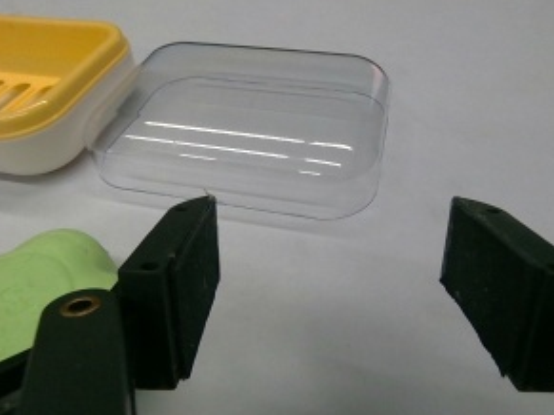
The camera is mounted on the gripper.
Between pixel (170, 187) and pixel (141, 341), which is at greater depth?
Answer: Pixel (170, 187)
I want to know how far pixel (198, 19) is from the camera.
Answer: 308 millimeters
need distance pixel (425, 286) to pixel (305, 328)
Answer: 46 millimeters
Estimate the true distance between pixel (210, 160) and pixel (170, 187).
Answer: 22 millimeters
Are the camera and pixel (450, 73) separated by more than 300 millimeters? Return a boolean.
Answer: False
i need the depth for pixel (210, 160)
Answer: 195 millimeters
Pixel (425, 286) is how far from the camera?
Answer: 144 millimeters
